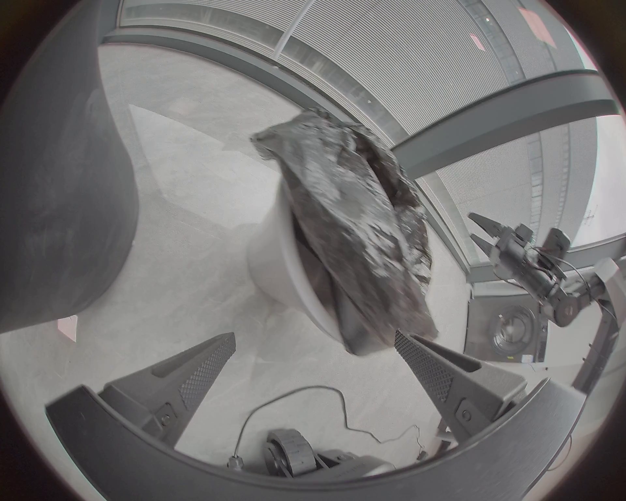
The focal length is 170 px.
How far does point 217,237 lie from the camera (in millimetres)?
297

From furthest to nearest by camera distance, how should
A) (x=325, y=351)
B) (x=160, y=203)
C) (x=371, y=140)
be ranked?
(x=325, y=351) > (x=160, y=203) > (x=371, y=140)

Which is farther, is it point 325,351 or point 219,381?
point 325,351

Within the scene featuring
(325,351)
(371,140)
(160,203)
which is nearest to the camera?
(371,140)

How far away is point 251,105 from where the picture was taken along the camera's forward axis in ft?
1.180

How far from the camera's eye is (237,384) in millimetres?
264

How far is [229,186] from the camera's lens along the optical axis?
1.053 ft

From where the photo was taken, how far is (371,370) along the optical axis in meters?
0.455

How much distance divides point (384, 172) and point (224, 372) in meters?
0.424

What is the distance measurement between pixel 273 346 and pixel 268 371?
0.182 feet

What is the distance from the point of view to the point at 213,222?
296mm

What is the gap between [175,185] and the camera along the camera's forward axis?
10.18 inches

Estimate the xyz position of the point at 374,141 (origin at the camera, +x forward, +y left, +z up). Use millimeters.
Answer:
(168, -71, 128)

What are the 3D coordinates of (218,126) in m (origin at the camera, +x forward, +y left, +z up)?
(0.313, 0.228, 0.301)

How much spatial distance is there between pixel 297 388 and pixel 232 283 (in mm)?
284

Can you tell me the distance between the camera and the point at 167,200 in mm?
249

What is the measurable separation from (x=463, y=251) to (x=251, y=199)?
1.915 m

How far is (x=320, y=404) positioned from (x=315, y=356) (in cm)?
14.7

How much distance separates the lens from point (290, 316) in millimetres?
353

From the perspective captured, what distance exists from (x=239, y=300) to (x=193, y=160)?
30.5 centimetres

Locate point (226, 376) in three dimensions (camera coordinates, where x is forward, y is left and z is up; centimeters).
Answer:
(25.6, 16.7, -23.9)

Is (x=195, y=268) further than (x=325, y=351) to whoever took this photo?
No

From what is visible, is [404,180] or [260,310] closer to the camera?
[404,180]
